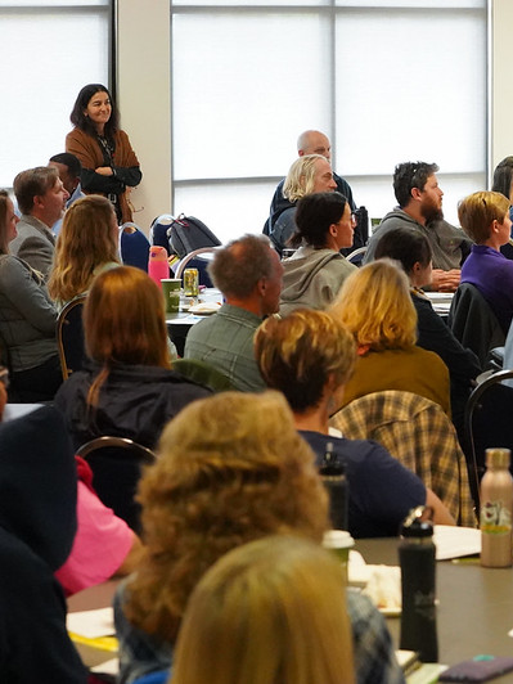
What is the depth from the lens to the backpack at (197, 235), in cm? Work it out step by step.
Edge pixels: (168, 241), (221, 241)
Real span parallel to the image plane ≈ 33.1 cm
Apparent span = 221 − 168 = 53 px
Focal length ≈ 2180 px
Depth = focal length × real span / apparent span = 2180 × 33.1 / 53 = 1361.5 cm
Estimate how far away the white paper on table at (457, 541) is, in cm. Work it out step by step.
Edge pixels: (434, 542), (481, 542)
Real span parallel to the image plane ≈ 9.8 cm
Apparent span = 481 − 434 = 47 px
Depth = focal length × real span / apparent span = 2180 × 9.8 / 47 = 454.6 cm
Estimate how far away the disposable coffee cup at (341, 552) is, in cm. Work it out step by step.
Edge pixels: (329, 530), (347, 581)
Real span parallel to the image plane ≈ 9.2 cm
Apparent span = √((347 − 329)² + (581 − 530)²) = 54 px
Depth = focal length × real span / apparent span = 2180 × 9.2 / 54 = 371.4 cm
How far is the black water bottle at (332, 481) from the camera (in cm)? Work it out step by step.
Edge pixels: (327, 442), (344, 530)
Real span parallel to the image plane ≈ 17.1 cm
Apparent span = √((344 − 327)² + (530 − 442)²) = 90 px
Depth = focal length × real span / apparent span = 2180 × 17.1 / 90 = 414.2 cm
